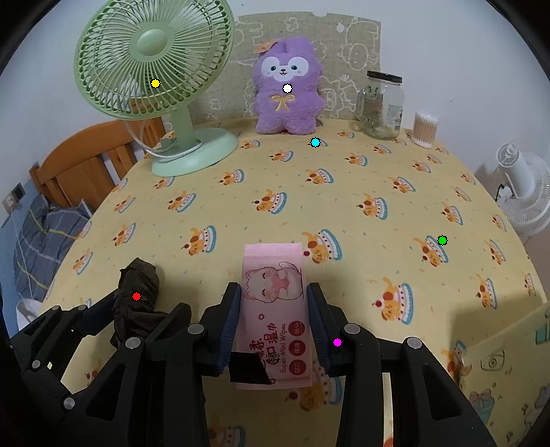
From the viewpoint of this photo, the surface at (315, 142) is 344 millimetres away.
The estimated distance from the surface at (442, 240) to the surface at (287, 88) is 344 millimetres.
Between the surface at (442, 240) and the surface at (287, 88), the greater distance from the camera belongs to the surface at (287, 88).
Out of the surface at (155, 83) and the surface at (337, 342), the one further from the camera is the surface at (155, 83).
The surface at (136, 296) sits 117 millimetres from the camera.
